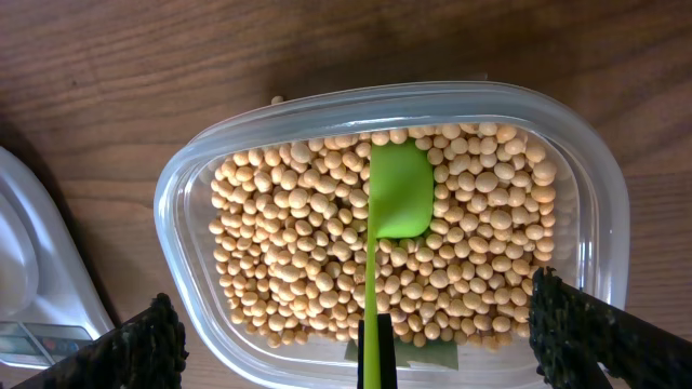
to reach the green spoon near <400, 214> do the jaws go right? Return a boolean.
True
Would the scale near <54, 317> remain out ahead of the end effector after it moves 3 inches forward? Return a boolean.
True
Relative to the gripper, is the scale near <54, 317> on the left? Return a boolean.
True
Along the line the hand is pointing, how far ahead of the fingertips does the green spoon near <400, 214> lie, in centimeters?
I'd say 4.5 centimeters.
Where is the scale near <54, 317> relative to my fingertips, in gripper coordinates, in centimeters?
It's 22.5 centimeters left, 12.9 centimeters down and 13.2 centimeters forward in the gripper's frame.
